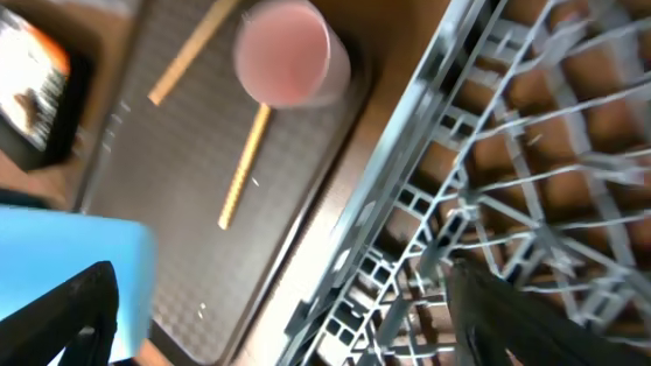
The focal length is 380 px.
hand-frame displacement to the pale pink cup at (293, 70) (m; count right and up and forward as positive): (+0.005, +0.002, +0.251)
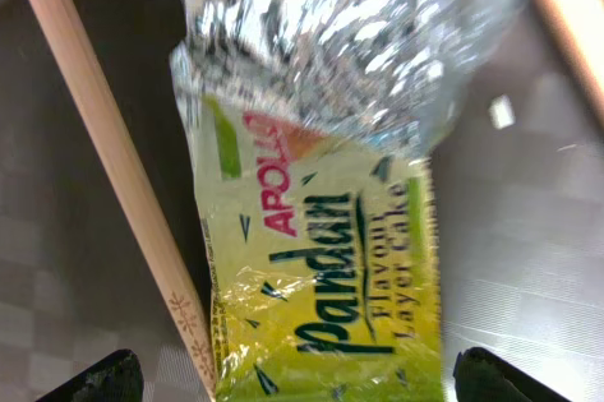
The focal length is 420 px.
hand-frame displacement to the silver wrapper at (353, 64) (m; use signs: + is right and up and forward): (+0.011, +0.065, +0.017)
